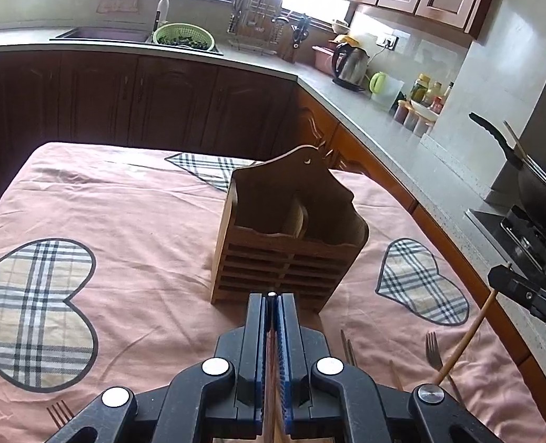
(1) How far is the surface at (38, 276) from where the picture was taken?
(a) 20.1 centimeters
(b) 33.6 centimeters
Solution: (b)
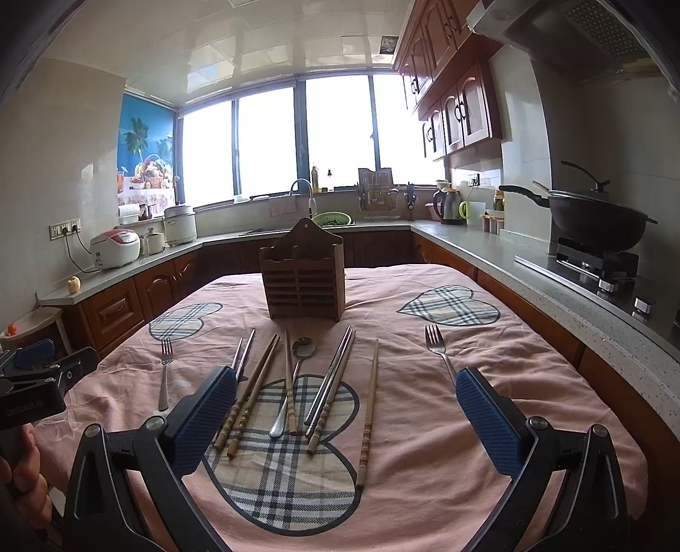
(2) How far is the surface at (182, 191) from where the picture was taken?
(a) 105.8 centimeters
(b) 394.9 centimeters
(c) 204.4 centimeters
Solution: (c)
